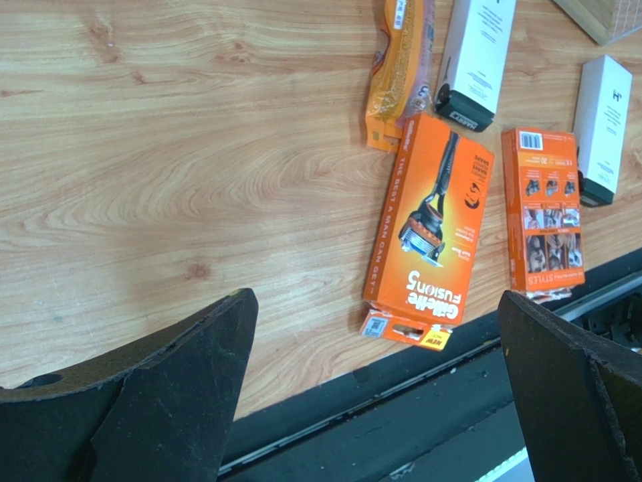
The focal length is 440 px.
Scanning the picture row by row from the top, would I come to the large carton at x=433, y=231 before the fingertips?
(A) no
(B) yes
B
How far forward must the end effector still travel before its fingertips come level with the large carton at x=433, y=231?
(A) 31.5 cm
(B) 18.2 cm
B
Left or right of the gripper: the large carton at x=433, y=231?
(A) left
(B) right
B
